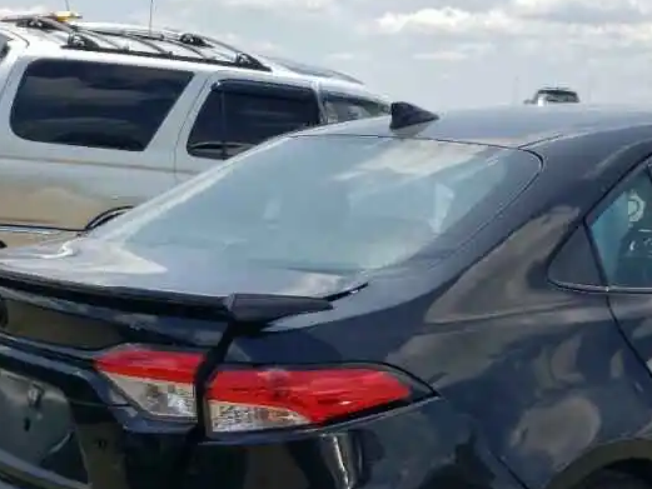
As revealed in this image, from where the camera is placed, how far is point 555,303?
10.4 feet

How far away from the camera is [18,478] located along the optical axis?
3.16 m

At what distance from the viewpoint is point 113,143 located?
852 cm

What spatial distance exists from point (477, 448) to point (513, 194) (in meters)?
0.77

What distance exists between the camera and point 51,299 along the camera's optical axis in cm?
308

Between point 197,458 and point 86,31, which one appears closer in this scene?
point 197,458

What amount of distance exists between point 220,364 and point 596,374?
94 cm

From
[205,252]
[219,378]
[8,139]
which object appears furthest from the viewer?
[8,139]

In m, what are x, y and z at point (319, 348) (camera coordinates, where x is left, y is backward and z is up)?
(0.01, -2.78, -0.22)

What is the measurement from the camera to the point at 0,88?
8330mm

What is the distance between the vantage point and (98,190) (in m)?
8.37

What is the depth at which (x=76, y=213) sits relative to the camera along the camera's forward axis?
8.31 m

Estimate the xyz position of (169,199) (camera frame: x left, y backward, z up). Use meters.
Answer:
(0.47, -4.07, 0.13)

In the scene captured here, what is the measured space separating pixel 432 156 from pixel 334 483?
49.5 inches

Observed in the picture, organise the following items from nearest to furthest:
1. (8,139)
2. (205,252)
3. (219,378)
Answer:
1. (219,378)
2. (205,252)
3. (8,139)

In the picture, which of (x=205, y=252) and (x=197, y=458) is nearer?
(x=197, y=458)

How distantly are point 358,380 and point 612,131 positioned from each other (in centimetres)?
131

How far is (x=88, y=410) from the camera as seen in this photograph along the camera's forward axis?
9.64 feet

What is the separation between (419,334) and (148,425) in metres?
0.62

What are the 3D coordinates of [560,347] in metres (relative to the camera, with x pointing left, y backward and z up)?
(-0.56, -3.09, -0.25)

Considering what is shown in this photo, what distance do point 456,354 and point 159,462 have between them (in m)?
0.69

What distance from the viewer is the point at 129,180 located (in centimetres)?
846
